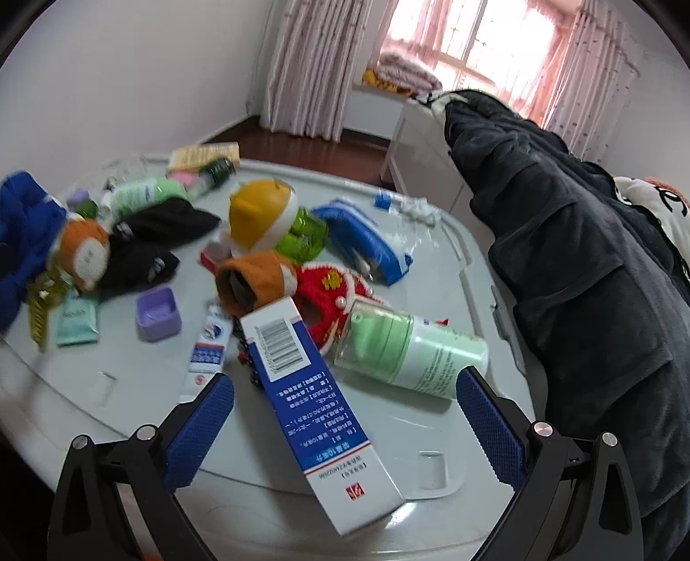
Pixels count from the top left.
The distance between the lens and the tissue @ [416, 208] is 35.3 centimetres.
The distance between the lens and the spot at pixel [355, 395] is 17.1 centimetres.
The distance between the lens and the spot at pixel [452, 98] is 66.2 centimetres.
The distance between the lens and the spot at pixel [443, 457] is 14.7 centimetres.
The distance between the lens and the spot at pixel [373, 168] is 154.1 centimetres.
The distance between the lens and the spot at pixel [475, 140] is 42.5 centimetres.
